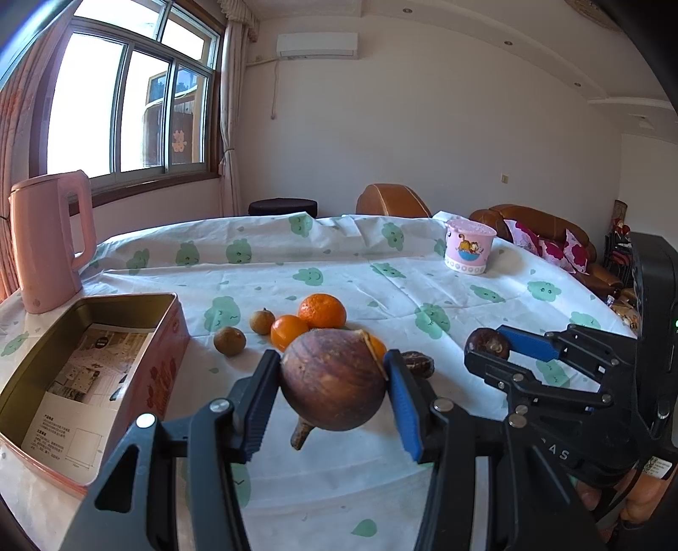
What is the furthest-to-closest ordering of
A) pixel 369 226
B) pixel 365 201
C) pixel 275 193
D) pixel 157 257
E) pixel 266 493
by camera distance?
pixel 275 193 → pixel 365 201 → pixel 369 226 → pixel 157 257 → pixel 266 493

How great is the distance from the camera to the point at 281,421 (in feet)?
0.518

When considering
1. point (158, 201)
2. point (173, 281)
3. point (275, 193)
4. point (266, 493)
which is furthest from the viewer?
point (275, 193)

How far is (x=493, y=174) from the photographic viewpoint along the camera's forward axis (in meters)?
2.173

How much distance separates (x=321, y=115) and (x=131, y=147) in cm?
171.4

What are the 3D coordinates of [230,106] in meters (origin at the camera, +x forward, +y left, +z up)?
(1.696, 0.876, 1.588)

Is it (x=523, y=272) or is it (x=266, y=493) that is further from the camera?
(x=523, y=272)

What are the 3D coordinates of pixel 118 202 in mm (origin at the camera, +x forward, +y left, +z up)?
(952, 1115, 458)

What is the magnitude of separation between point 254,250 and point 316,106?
7.636 feet

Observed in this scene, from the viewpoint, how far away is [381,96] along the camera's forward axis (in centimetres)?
193.9

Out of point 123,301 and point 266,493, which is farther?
point 123,301

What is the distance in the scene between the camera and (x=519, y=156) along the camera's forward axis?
203.5 centimetres

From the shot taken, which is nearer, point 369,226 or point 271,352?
point 271,352

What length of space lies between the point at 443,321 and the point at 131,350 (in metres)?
0.337

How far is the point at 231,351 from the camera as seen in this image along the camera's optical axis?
20.9 centimetres

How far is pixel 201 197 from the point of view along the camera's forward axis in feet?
5.974

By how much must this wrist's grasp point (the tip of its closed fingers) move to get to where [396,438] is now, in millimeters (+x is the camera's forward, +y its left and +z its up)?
(18, -43, -64)

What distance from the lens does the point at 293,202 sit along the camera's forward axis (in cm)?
208.3

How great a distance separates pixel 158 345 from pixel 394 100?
105.64 inches

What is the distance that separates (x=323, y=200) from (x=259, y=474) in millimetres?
2504

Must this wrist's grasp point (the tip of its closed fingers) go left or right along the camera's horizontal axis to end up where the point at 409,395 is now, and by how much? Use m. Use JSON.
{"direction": "right", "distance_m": 0.027}

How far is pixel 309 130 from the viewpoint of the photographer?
2.128m

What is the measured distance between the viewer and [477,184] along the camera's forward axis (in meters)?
2.248

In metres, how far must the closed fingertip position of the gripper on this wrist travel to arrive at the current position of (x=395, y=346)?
0.125

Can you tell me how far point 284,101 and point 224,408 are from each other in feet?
8.879

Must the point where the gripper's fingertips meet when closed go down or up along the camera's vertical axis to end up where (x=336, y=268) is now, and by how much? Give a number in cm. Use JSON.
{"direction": "up", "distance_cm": 6.9}

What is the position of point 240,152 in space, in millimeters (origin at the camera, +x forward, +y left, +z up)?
(2192, 903, 1362)
